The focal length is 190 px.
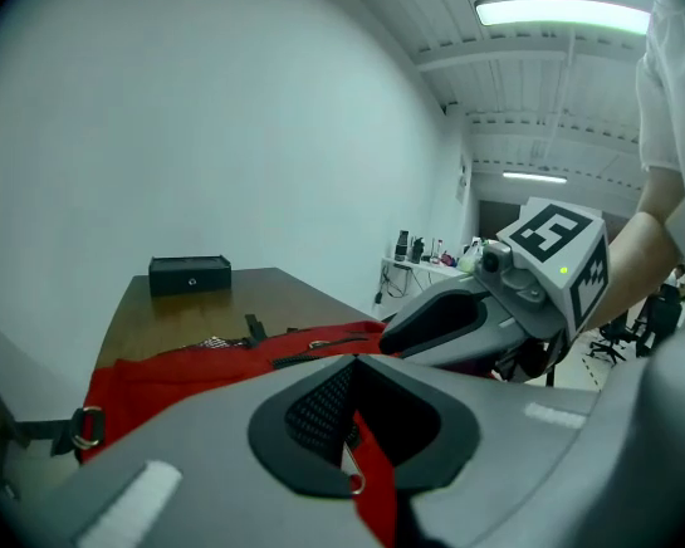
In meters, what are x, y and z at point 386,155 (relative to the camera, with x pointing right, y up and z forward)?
(0.327, 0.890, 1.252)

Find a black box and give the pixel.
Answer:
(190, 274)

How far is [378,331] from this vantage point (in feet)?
1.234

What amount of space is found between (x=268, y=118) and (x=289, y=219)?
18.53 inches

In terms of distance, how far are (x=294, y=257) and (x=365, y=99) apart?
3.661 feet

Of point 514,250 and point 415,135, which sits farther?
point 415,135

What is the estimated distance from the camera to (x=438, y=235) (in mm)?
2155

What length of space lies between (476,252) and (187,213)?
1.857 m

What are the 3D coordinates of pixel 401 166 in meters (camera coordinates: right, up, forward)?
(0.498, 0.911, 1.428)

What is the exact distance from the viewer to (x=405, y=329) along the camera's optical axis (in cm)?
15.5

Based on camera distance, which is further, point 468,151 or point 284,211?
point 468,151

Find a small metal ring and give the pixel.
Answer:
[353,483]

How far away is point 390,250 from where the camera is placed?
1.638 metres

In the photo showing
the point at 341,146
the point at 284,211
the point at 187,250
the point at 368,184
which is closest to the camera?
the point at 187,250

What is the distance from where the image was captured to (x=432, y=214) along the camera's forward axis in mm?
2152

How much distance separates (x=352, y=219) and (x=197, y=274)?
3.048 ft

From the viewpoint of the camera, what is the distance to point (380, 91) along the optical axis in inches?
40.09

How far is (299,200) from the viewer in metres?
0.889

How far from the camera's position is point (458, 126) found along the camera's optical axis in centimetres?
181.3
